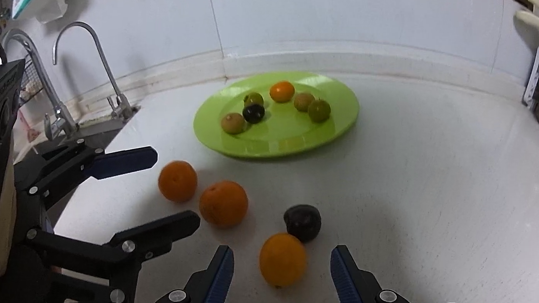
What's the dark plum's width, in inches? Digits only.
1.0
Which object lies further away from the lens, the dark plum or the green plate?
green plate
